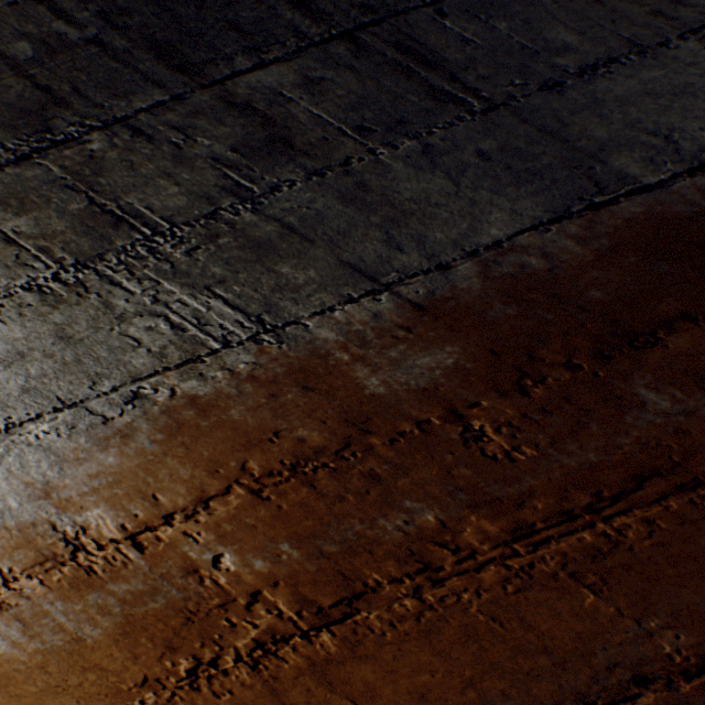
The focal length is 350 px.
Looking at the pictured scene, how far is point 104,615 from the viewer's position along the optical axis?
65 centimetres

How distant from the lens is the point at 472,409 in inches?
25.9

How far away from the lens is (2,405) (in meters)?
0.71

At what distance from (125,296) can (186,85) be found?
0.47 metres

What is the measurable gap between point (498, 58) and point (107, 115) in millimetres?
837

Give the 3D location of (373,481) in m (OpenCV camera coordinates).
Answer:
(0.04, 0.24, 0.65)

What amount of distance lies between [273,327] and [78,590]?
0.61 metres

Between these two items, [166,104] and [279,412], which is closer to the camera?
[279,412]

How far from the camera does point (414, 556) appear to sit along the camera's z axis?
2.08ft

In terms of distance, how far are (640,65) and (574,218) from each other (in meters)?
0.36

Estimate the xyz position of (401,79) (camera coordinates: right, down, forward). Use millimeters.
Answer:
(103, -575, 743)

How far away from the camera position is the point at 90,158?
755mm

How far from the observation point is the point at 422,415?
66cm

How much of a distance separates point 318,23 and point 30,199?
721mm

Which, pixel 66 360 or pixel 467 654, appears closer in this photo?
pixel 467 654

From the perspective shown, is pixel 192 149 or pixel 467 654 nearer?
pixel 467 654

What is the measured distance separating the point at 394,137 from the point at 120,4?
0.63m

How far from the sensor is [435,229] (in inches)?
27.7

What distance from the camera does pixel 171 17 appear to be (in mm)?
738

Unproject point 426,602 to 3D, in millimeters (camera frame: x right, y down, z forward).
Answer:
(131, 441, 623)

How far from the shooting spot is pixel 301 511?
0.65 metres
